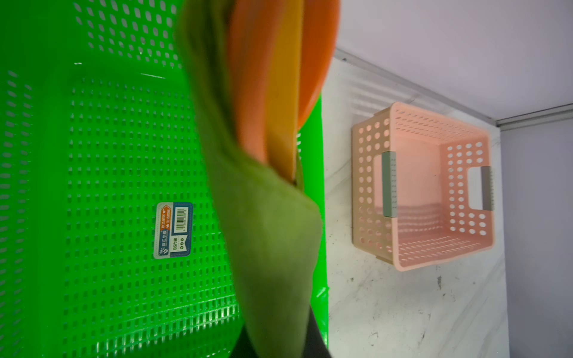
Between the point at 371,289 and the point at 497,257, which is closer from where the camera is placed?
the point at 371,289

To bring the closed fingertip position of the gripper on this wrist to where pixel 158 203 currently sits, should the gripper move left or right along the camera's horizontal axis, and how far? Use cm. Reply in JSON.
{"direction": "left", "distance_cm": 12.9}

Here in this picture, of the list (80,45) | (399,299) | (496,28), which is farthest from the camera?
(399,299)

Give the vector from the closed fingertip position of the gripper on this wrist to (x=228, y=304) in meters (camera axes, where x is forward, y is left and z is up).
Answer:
(0.144, 0.062, -0.090)

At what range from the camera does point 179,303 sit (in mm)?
217

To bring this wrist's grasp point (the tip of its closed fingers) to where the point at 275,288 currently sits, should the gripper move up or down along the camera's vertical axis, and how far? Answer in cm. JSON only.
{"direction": "up", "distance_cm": 2.1}

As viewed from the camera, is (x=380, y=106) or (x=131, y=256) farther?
(x=380, y=106)

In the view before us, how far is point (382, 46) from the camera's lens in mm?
352

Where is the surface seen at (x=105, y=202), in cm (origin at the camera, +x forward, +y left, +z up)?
(19.3, 16.8, -2.3)

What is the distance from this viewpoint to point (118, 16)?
16.2cm

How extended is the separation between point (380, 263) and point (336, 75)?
1.035 feet

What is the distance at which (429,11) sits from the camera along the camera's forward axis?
0.924 ft

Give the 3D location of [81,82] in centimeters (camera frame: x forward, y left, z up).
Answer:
(18.9, 18.8, 8.3)

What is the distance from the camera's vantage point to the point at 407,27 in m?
0.310

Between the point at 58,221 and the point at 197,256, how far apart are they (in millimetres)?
123

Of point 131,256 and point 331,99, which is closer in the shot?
point 131,256

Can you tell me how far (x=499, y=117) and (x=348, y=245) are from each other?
69.0 cm

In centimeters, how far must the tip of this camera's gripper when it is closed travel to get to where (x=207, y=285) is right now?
17.2

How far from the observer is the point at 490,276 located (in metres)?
0.543

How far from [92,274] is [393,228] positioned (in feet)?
1.066

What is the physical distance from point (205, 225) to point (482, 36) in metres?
0.486

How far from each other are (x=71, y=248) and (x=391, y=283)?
45.1 centimetres

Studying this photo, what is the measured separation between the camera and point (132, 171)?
0.204 m

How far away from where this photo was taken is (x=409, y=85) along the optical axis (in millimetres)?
427

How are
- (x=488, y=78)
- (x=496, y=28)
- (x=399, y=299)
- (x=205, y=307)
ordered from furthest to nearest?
(x=488, y=78), (x=399, y=299), (x=496, y=28), (x=205, y=307)

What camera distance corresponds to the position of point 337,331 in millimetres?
311

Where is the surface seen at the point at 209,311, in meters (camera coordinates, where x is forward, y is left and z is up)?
(0.229, 0.081, -0.143)
